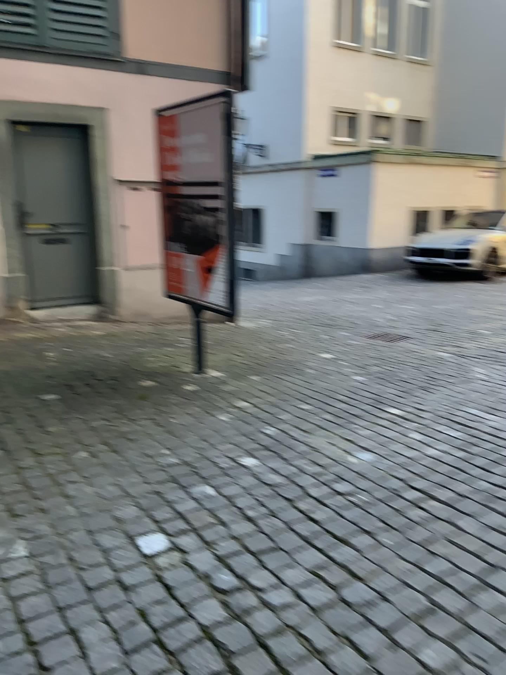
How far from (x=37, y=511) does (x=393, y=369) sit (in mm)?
3041

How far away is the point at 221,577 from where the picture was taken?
1.83 metres

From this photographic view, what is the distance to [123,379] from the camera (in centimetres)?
385

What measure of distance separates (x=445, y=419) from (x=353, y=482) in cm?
110

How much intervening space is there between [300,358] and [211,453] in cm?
210

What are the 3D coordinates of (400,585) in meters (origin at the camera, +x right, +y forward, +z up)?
(0.48, 1.82, -0.83)

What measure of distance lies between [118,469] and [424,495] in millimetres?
1359

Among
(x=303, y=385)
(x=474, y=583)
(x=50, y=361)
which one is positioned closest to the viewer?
(x=474, y=583)

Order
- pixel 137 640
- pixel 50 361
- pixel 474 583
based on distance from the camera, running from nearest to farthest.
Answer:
pixel 137 640 → pixel 474 583 → pixel 50 361

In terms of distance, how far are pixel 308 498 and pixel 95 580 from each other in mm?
935

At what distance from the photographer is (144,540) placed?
201cm

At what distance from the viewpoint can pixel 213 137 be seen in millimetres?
4117

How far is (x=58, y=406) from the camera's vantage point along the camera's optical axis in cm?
331

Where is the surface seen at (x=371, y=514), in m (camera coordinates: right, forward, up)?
(0.48, 2.26, -0.74)

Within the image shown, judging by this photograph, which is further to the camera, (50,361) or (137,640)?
(50,361)

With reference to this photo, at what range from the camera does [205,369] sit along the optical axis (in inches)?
166

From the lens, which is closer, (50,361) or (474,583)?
(474,583)

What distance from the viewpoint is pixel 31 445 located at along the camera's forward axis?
2.75m

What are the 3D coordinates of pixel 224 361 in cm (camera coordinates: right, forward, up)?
(-22, 450, -25)

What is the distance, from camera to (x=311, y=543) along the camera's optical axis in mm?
2041

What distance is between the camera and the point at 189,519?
2158 millimetres

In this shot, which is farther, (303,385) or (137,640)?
(303,385)

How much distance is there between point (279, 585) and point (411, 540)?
0.57m
